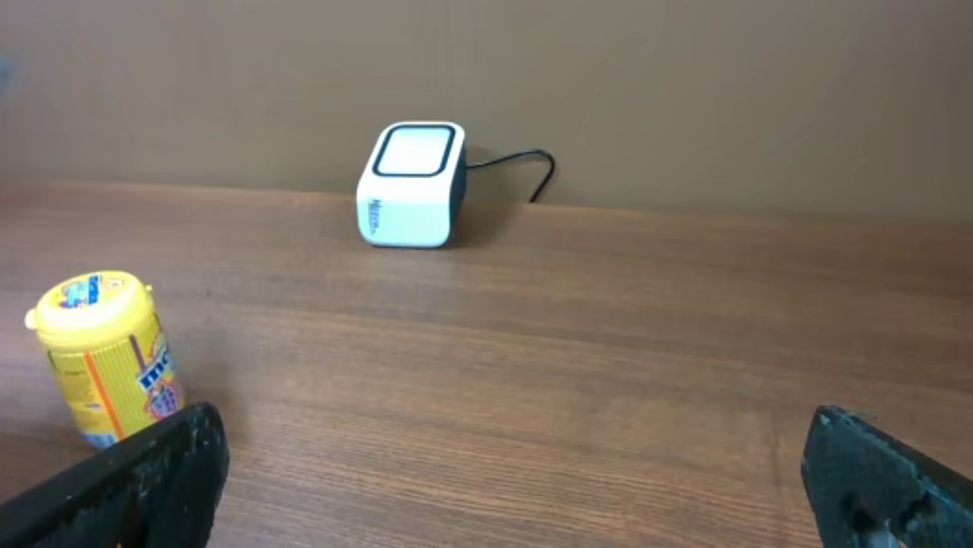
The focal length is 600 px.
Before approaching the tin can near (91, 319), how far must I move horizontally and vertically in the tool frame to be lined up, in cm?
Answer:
22.7 left / 11.1 down
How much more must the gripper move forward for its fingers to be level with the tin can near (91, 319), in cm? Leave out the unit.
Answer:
19.0
